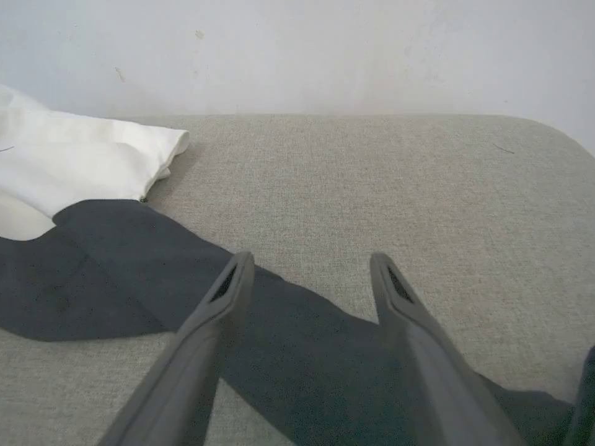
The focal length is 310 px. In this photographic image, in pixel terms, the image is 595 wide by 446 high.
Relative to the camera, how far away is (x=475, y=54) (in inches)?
15.14

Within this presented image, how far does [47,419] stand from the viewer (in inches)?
5.17

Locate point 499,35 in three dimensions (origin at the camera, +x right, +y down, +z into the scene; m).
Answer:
(0.256, -0.238, 0.365)

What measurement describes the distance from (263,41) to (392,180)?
27.5 cm

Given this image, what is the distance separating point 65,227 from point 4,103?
0.607 feet

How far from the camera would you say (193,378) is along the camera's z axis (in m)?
0.067

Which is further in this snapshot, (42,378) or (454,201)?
(454,201)

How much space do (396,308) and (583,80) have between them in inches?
21.28

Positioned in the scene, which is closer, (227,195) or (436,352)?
(436,352)

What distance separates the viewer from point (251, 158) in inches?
10.35

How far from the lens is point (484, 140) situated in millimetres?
292

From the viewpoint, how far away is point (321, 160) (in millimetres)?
261

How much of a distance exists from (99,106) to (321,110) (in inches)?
13.16

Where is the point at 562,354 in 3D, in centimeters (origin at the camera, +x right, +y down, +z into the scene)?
(13.9, 6.9, 14.9)

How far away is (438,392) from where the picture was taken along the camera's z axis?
6.1 centimetres

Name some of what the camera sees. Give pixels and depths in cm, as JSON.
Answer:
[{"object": "pale wall", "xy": [315, 49], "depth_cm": 39.3}, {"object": "black sleeve", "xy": [103, 272], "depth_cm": 17.6}]

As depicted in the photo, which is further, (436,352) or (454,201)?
(454,201)

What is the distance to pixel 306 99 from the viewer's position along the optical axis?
44.7 cm
